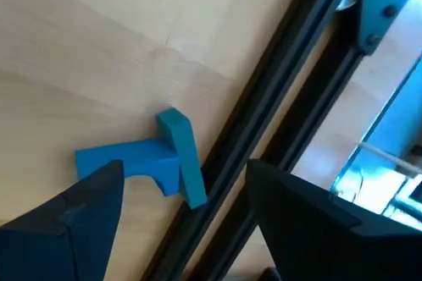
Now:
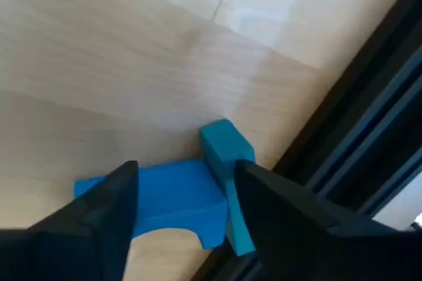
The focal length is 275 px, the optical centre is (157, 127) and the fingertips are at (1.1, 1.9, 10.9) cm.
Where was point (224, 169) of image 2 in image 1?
[174, 138]
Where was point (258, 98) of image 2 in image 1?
[195, 96]
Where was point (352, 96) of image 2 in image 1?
[253, 95]
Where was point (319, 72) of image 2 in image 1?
[232, 80]
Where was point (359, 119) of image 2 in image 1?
[254, 113]
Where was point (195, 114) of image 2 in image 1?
[154, 104]
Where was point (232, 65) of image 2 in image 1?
[178, 73]
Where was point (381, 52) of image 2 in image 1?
[266, 68]
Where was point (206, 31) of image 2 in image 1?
[162, 52]
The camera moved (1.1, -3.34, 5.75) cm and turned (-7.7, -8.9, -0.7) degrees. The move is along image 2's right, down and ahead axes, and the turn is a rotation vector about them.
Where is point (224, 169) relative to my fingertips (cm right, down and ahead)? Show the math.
In image 1: (174, 138)
Lens distortion: small
With the camera's turn undone = (174, 138) rotated by (7.7, 8.9, 0.7) degrees = (218, 101)
Shift in y = 101 - 169 = -68 px
Pixels from centre = 101 - 127 = -26 px
Depth = (focal length · move down - pixels from centre · move ahead) / shift = (275 · (-3.34) - (-26) · 5.75) / (-68) = (-918.5 - (-149.5)) / (-68) = -769 / (-68) = 11.3 cm
Right of the camera = (x - centre x) · depth / focal length = (224 - 157) · 11.3 / 275 = 2.8 cm
Down from the camera = (y - centre y) · depth / focal length = (169 - 127) · 11.3 / 275 = 1.7 cm
Offset = (right, down, depth) - fingertips = (2.8, 1.7, 11.3) - (1.1, 1.9, 10.9) = (1.7, -0.2, 0.4) cm
Would the fingertips close on that exact spot? yes
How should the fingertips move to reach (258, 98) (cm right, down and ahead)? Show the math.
In image 1: (195, 96)
Lens distortion: small
With the camera's turn undone = (195, 96) rotated by (7.7, 8.9, 0.7) degrees = (242, 57)
Shift in y = 57 - 98 = -41 px
Pixels from centre = 57 - 127 = -70 px
Depth = (focal length · move down - pixels from centre · move ahead) / shift = (275 · (-3.34) - (-70) · 5.75) / (-41) = (-918.5 - (-402.5)) / (-41) = -516 / (-41) = 12.6 cm
Right of the camera = (x - centre x) · depth / focal length = (258 - 157) · 12.6 / 275 = 4.6 cm
Down from the camera = (y - centre y) · depth / focal length = (98 - 127) · 12.6 / 275 = -1.3 cm
Offset = (right, down, depth) - fingertips = (4.6, -1.3, 12.6) - (1.1, 1.9, 10.9) = (3.5, -3.2, 1.7) cm
Would the fingertips close on that exact spot? no
